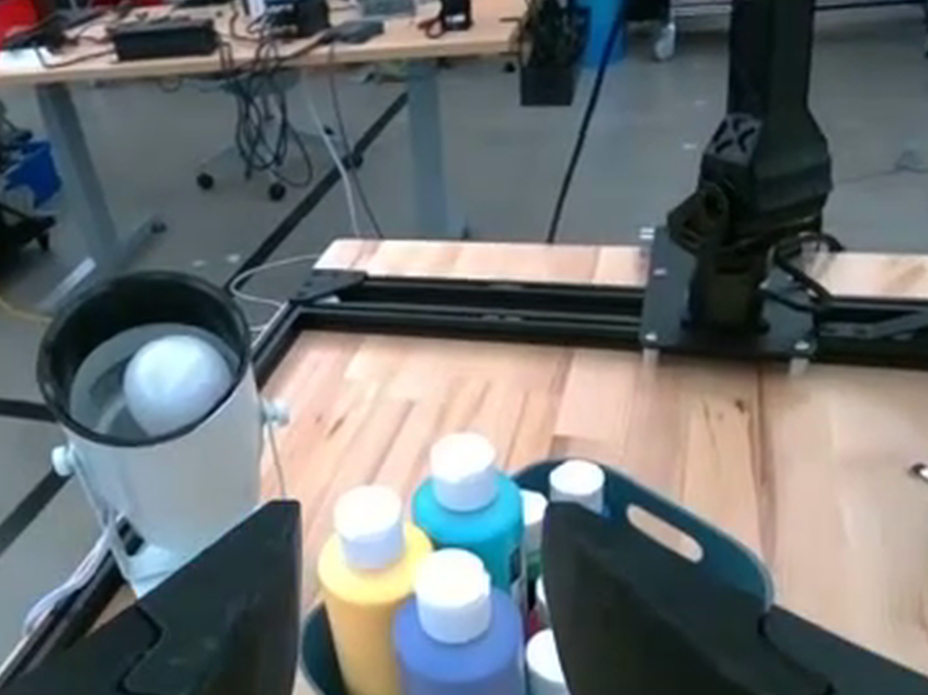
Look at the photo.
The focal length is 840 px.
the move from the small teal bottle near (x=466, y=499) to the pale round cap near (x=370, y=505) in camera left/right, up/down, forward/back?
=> Left by 40 mm, down by 1 mm, back by 10 mm.
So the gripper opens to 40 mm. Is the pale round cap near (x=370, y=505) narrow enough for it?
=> Yes.
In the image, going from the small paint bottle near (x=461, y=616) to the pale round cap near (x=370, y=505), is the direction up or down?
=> Up.
